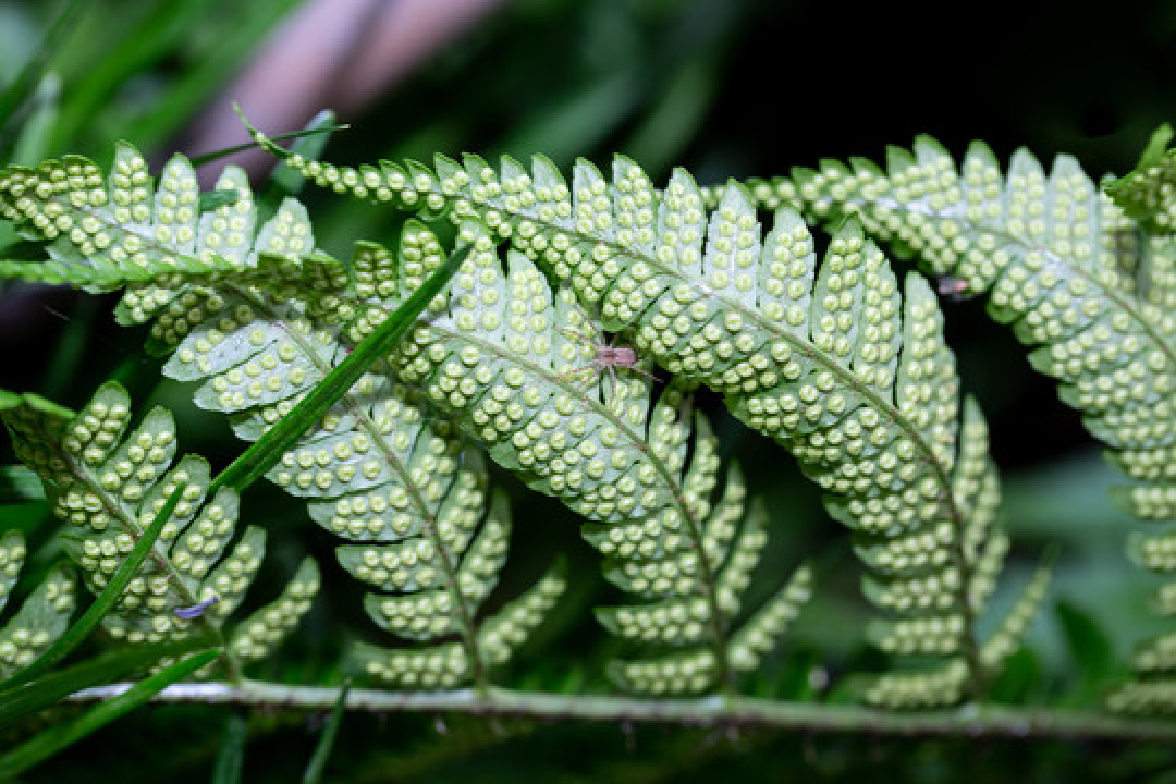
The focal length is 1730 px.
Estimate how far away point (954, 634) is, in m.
0.168
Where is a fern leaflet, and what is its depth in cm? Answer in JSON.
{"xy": [772, 364], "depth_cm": 14.2}
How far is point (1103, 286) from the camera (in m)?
0.151
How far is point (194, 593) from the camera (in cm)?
14.5
